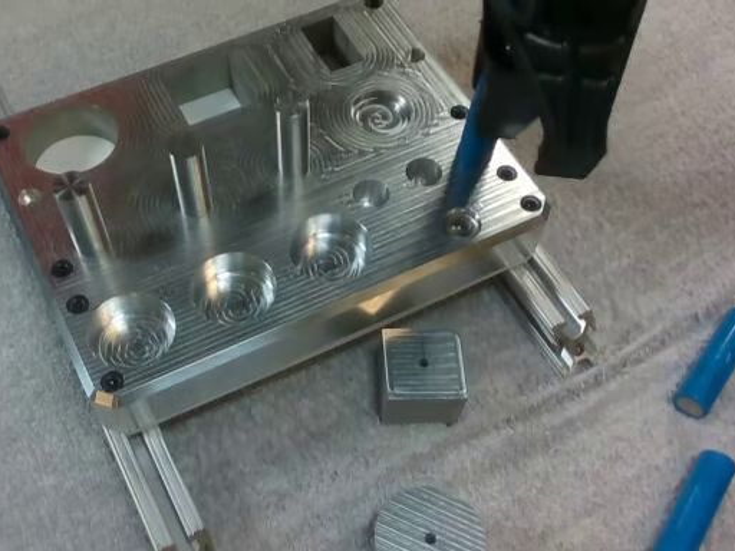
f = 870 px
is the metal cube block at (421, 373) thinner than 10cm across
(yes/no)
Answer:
yes
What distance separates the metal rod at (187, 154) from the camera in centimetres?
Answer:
39.6cm
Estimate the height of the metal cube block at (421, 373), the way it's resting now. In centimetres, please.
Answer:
2.9cm
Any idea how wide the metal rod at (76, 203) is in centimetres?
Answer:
1.7cm
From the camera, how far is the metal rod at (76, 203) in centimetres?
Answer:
38.9cm
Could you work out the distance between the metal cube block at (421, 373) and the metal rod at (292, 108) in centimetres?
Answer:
14.0cm
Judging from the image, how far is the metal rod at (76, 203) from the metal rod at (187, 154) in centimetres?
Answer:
5.4cm
